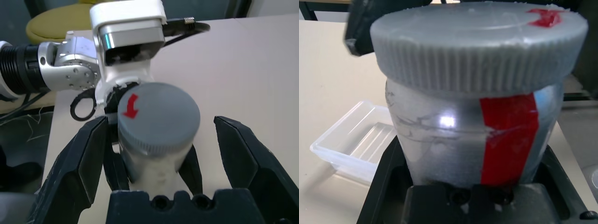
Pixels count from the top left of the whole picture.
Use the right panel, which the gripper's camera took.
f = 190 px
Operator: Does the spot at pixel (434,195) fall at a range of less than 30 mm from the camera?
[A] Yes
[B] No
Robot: [B] No
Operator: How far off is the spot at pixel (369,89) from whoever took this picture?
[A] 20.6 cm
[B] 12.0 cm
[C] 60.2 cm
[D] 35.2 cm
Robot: [D] 35.2 cm
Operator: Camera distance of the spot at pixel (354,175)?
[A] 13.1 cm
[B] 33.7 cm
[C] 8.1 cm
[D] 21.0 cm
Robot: [D] 21.0 cm
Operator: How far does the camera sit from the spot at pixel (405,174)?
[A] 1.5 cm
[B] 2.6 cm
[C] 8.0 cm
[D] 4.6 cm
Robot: [C] 8.0 cm
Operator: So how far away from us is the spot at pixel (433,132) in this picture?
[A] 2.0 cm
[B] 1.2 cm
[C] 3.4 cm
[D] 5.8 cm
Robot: [D] 5.8 cm
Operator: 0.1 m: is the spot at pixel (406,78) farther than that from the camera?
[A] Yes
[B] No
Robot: [B] No
